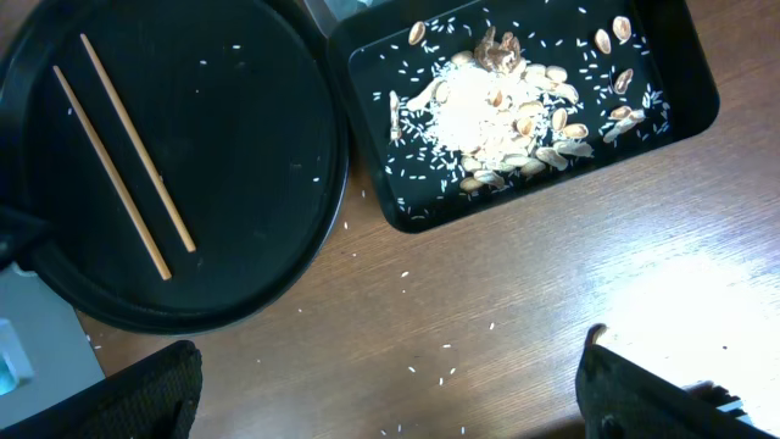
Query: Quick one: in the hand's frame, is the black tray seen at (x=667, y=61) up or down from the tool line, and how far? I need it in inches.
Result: The up/down offset of the black tray seen at (x=667, y=61) from the tool axis, in the gripper frame, is 2.2 inches up.
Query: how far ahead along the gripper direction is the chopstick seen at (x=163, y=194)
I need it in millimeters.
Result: Estimated 290 millimeters.
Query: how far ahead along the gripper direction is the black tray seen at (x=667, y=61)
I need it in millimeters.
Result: Estimated 279 millimeters.
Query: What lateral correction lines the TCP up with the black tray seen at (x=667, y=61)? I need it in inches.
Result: For the black tray seen at (x=667, y=61): 9.1 inches right.
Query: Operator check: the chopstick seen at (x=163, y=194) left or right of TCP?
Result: Confirmed: left.
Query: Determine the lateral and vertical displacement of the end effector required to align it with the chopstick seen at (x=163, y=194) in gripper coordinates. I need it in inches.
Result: To center the chopstick seen at (x=163, y=194) on the tool axis, the gripper moves 8.7 inches left and 2.7 inches down.
